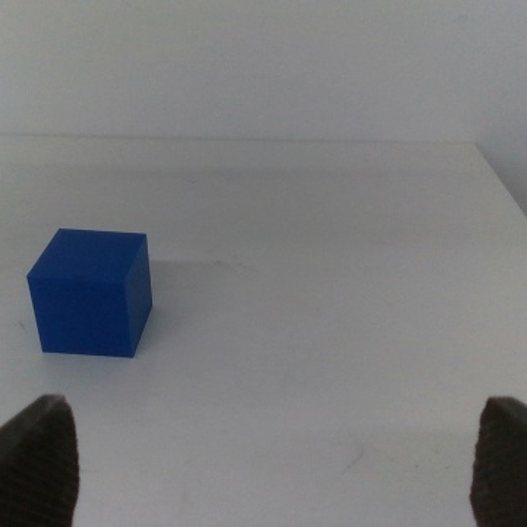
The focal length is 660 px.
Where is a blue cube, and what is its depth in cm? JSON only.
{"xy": [90, 273], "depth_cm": 34.0}
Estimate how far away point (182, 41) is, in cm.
59.5
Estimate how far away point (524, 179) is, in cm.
65.1
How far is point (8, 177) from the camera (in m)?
0.560
